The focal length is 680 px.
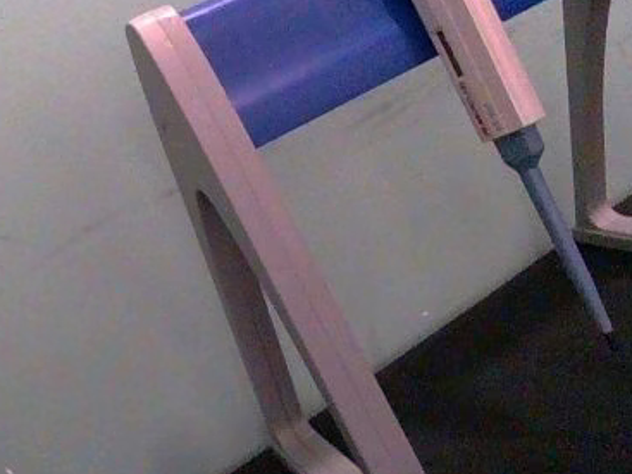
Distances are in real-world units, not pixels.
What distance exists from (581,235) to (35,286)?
30.8cm

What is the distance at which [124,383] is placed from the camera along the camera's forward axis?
402 mm

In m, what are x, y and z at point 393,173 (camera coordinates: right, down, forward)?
(0.050, -0.042, 0.451)

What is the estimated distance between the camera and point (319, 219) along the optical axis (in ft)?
1.426

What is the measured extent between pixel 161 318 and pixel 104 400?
5.9 cm

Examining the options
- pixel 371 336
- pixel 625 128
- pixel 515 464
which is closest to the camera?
pixel 515 464

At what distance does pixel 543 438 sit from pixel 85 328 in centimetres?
24.3

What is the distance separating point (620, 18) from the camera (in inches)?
19.61

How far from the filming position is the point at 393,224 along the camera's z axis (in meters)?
0.458

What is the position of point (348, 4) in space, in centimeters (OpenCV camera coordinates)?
(1.0, -7.2, 20.7)

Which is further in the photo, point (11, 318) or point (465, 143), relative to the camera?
point (465, 143)

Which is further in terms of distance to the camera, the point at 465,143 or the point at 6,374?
the point at 465,143

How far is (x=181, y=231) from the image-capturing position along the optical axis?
1.304 ft

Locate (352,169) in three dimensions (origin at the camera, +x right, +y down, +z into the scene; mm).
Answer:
(22, -43, 437)

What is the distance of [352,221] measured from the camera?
0.444 metres

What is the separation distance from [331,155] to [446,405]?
174mm

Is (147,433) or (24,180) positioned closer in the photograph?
(24,180)

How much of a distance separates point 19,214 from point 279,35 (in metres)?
0.222

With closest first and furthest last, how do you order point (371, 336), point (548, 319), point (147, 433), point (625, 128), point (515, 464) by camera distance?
point (515, 464) < point (548, 319) < point (147, 433) < point (371, 336) < point (625, 128)

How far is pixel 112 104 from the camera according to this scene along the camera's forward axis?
0.362 m

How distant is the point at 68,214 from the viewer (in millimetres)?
365

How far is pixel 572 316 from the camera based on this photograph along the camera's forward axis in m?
0.344

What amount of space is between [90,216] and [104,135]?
0.046m
